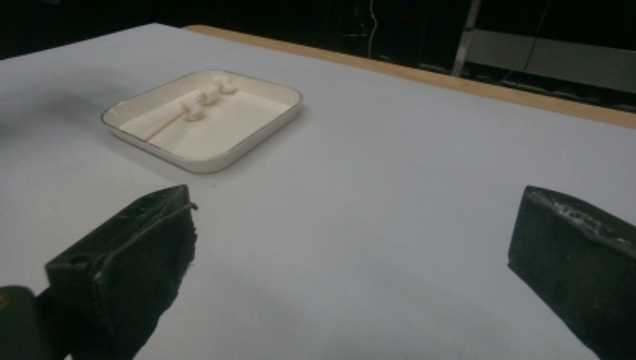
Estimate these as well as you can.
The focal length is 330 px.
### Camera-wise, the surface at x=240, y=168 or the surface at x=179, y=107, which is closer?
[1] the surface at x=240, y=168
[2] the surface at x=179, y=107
1

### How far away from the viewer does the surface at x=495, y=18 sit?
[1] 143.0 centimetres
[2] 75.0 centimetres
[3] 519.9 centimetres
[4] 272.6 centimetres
1

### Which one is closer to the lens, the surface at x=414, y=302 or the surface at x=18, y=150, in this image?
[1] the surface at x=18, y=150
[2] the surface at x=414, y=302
2

